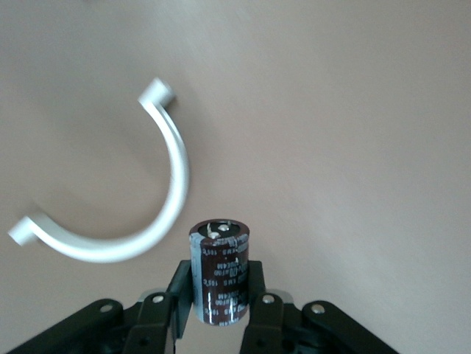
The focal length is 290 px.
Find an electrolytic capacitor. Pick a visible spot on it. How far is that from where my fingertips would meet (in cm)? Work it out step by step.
Where the fingertips would meet: at (219, 288), depth ~ 16.4 cm
Electrolytic capacitor: at (218, 240), depth ~ 13.3 cm
Ahead = object depth - fingertip depth = 13.3 - 16.4 = -3.1 cm
Right of the fingertips ~ 0.1 cm
Down from the fingertips ~ -3.4 cm
Total distance = sqrt(ahead**2 + right**2 + down**2) = sqrt((-3.1)**2 + 0.1**2 + (-3.4)**2) = 4.6 cm
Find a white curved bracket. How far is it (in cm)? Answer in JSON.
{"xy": [76, 246], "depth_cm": 26.3}
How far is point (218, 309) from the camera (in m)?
0.14
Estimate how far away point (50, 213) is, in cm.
28.0
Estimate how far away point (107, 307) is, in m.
0.11
